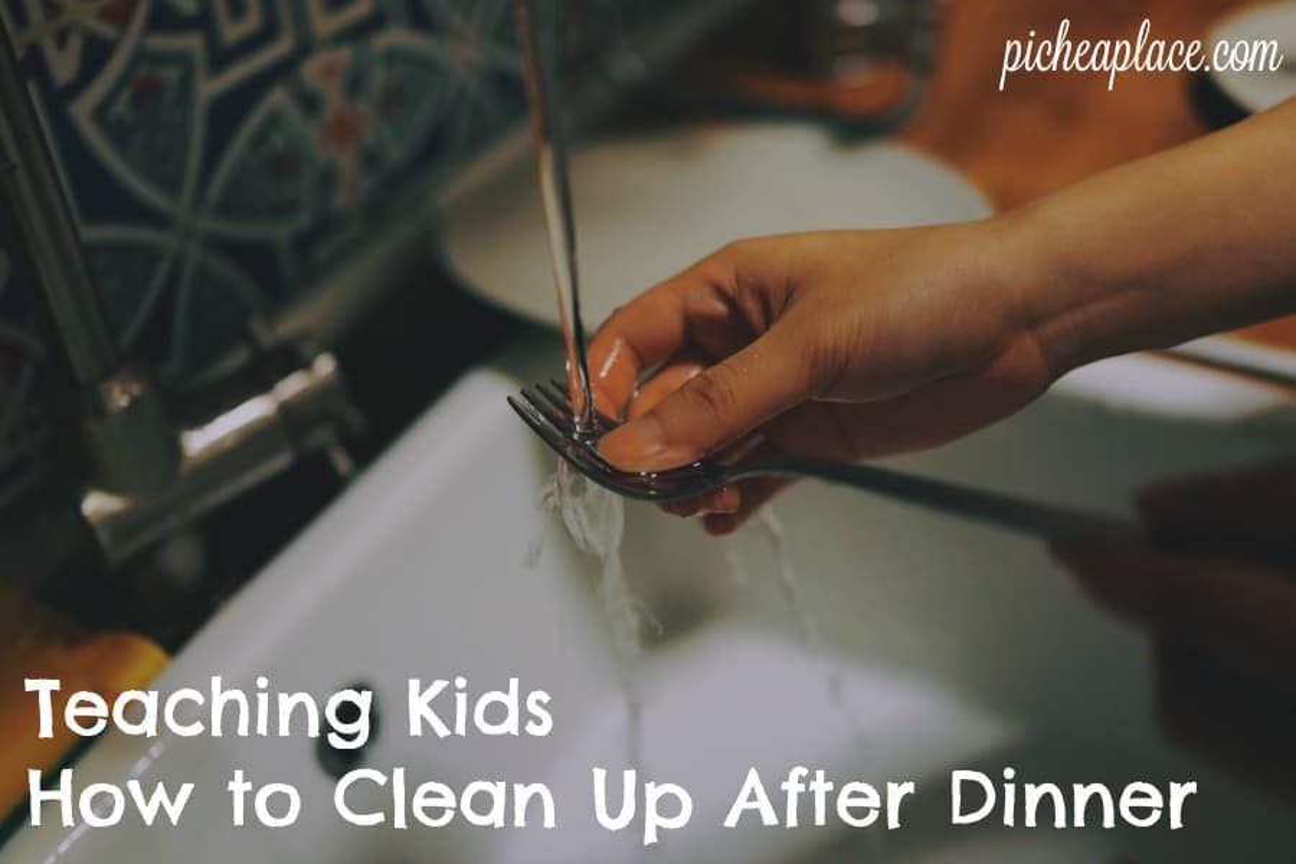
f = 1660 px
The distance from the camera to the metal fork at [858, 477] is 49.0 centimeters.
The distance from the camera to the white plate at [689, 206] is 68.1 centimeters.
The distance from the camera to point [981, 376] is 54.9 centimeters.
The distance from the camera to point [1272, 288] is 52.1 centimeters.
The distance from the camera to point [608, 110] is 80.3 centimeters.
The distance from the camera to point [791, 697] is 68.7 centimeters.
